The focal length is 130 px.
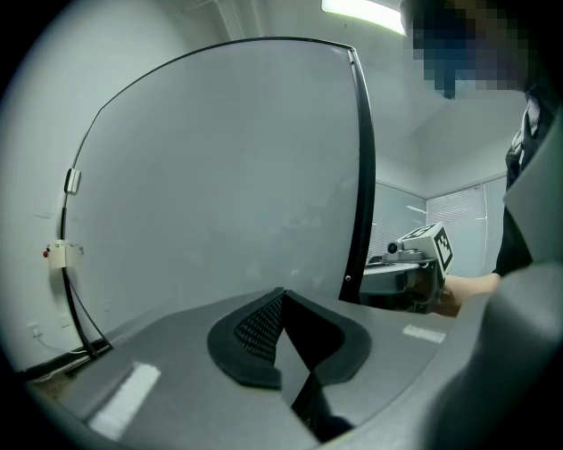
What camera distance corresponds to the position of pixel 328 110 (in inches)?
5.21

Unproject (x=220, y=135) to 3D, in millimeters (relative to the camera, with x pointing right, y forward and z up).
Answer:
(-75, 139, 111)

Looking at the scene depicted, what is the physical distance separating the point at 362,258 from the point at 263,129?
179 millimetres

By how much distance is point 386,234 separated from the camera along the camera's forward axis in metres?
1.888

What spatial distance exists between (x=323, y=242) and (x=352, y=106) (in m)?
0.183

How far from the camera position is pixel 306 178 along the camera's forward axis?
13.0 cm

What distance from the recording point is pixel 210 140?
140mm

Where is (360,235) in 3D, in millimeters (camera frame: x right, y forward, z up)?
(80, 124, -11)

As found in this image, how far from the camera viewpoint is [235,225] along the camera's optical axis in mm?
134

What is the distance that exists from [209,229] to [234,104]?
0.169 meters

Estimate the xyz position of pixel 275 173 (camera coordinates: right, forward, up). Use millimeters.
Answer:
(-6, 133, 53)

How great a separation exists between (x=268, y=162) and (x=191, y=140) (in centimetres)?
11.5

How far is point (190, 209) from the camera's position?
0.452 ft

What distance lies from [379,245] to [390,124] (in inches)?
92.78

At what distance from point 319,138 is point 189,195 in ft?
0.532

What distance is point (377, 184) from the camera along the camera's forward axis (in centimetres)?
194.2

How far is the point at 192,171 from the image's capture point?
0.458 feet

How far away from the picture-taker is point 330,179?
128mm
